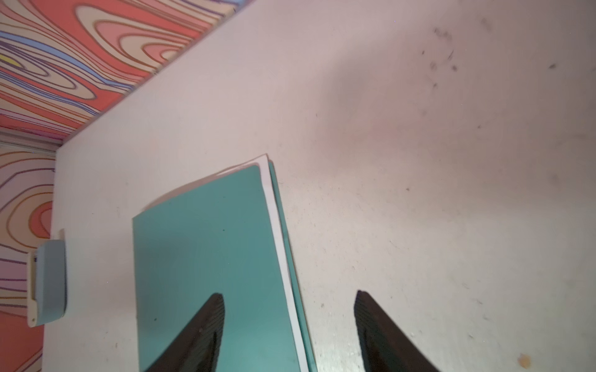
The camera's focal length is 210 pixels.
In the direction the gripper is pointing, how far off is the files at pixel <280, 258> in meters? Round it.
0.10
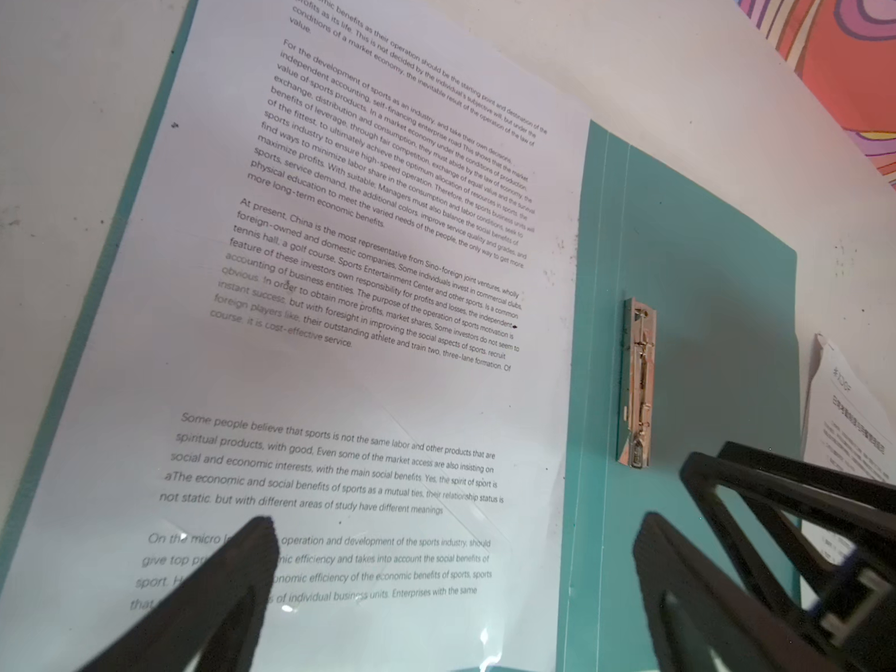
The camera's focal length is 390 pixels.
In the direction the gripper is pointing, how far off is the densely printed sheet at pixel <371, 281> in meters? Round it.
0.10
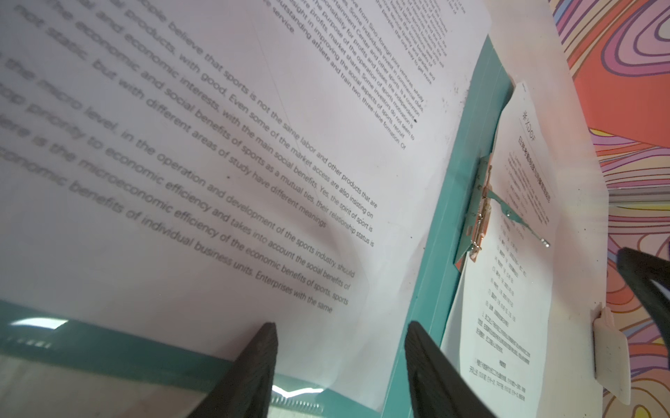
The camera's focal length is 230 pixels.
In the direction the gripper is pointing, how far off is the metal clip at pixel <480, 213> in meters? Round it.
0.10
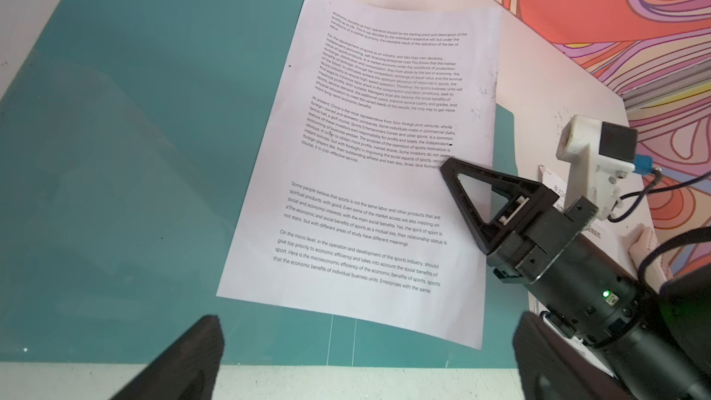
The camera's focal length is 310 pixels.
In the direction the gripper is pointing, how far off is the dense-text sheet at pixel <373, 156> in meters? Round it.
0.21
